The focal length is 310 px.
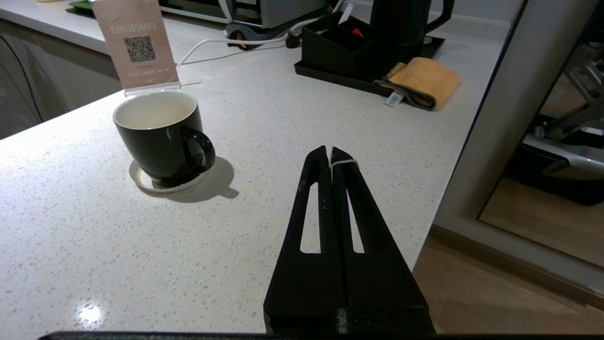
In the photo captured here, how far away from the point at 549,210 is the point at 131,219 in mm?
1792

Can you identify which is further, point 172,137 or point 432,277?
point 432,277

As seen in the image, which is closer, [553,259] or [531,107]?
[531,107]

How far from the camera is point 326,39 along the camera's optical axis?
573 millimetres

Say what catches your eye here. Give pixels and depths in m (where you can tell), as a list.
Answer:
- cup (158,136): 0.324 m
- black kettle (400,24): 0.668 m
- thin white string (348,161)

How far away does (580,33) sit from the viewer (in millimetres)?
722

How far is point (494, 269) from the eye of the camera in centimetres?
129.8

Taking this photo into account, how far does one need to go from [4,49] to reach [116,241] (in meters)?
1.429

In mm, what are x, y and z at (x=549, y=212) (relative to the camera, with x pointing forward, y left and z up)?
(1462, -1192, -181)

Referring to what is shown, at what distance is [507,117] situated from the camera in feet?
2.980

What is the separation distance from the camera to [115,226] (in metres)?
0.341

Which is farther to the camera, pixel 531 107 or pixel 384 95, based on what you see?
pixel 531 107

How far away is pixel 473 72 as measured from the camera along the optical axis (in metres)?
0.653

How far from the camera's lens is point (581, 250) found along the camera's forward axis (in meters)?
1.234

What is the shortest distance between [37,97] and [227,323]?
165.2cm

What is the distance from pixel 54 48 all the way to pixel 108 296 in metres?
1.131

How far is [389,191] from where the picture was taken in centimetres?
39.2

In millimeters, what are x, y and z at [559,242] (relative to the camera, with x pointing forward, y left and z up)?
(1314, -1117, -292)
